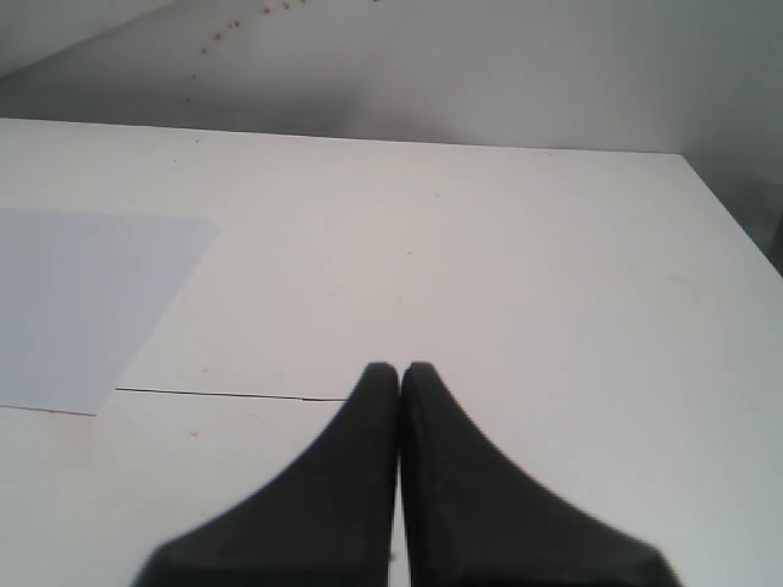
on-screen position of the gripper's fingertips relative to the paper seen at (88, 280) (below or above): below
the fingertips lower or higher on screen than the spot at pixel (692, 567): higher
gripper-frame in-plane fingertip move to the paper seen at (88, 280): 8.5 in left; 3.4 in down
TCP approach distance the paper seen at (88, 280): 12.1 in
